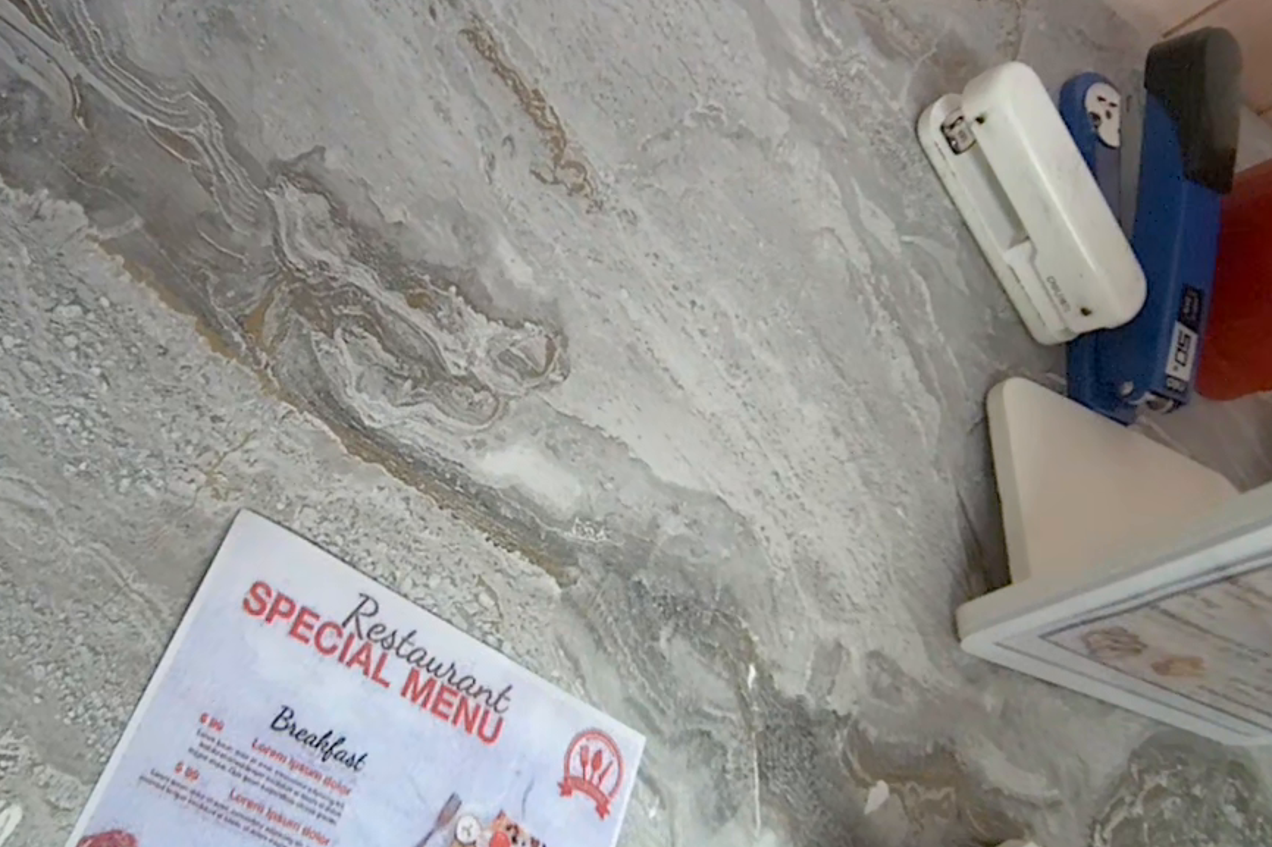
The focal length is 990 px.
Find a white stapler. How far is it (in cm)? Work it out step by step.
Location: (1008, 163)
Endpoints: (968, 87), (1096, 329)
Size in pixels = √((1096 - 968)² + (329 - 87)²) = 274 px
Physical size ≈ 10.1 cm
Depth = focal length · physical size / size in pixels = 990 · 10.1 / 274 = 36.5 cm
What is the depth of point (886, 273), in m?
0.378
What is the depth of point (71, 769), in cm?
23.9
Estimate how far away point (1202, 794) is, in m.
0.393
